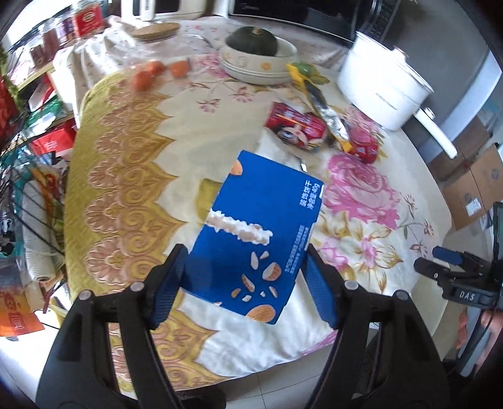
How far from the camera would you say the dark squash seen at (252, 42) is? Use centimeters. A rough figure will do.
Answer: About 26 cm
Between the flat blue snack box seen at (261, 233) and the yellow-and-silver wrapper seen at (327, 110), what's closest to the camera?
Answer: The flat blue snack box
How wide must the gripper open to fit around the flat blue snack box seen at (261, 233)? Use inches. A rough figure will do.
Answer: About 2 in
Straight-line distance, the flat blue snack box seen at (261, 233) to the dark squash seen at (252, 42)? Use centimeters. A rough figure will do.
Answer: About 34 cm
